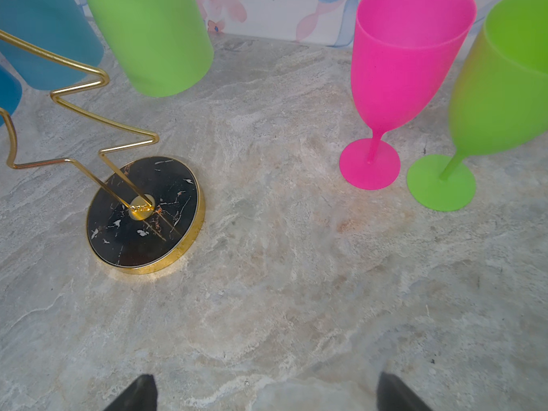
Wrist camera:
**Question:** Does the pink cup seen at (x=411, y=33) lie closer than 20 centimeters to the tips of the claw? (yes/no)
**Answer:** no

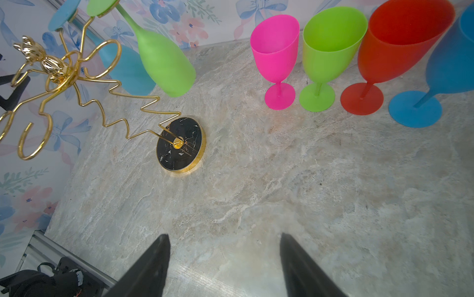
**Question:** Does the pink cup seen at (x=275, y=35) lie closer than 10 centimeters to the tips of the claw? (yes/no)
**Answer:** no

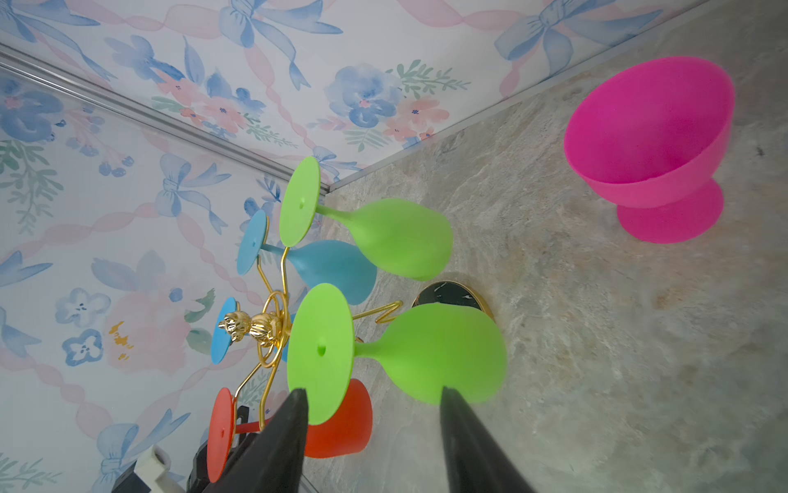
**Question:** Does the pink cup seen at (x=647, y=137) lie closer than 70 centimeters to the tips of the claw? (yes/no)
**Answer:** yes

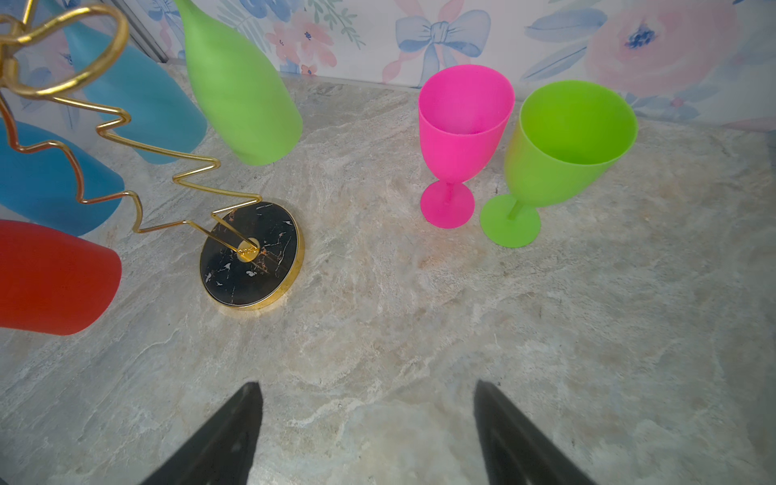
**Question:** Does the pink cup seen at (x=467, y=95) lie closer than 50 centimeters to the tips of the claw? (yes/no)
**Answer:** yes

